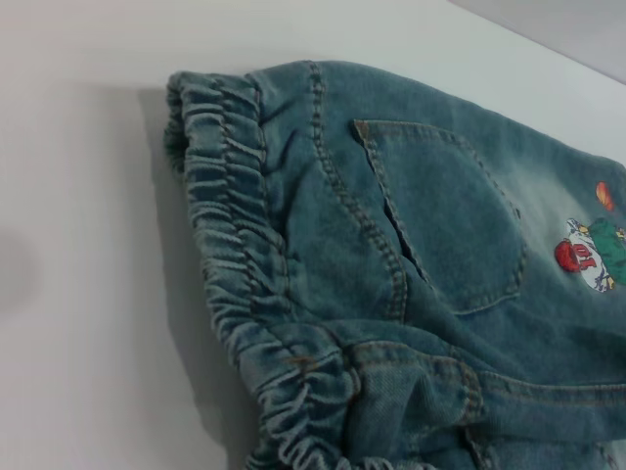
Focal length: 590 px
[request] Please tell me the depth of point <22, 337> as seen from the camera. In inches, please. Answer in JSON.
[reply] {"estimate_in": 7.4}
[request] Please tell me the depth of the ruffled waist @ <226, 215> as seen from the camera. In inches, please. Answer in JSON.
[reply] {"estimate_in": 9.5}
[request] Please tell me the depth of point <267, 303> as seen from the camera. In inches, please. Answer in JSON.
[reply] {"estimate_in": 9.2}
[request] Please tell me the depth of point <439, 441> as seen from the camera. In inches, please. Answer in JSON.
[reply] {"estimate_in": 10.3}
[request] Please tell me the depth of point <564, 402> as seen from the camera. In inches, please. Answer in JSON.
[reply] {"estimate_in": 11.6}
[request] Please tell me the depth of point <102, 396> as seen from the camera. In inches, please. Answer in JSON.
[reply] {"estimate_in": 7.7}
